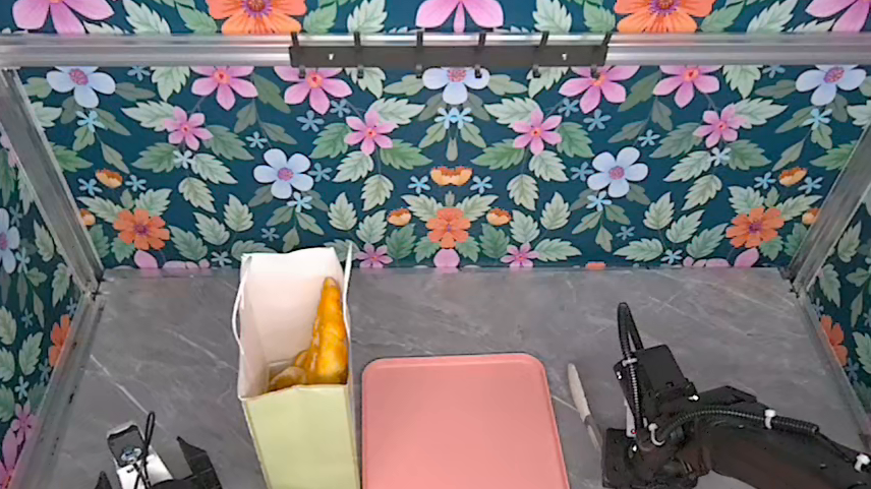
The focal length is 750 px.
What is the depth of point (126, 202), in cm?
116.3
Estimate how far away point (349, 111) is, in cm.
104.0
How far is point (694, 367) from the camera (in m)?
1.157
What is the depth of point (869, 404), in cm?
110.9
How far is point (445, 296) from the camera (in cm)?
121.1
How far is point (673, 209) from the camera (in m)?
1.178
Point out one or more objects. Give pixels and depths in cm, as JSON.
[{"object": "long braided bread", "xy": [325, 360], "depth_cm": 89.3}, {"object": "white and green paper bag", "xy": [305, 438], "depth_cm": 83.4}, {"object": "black hook rail", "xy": [356, 56], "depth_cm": 94.0}]
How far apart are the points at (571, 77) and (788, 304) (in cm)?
52.3
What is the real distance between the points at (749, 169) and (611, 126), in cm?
22.8
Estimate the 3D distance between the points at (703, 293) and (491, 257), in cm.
34.8
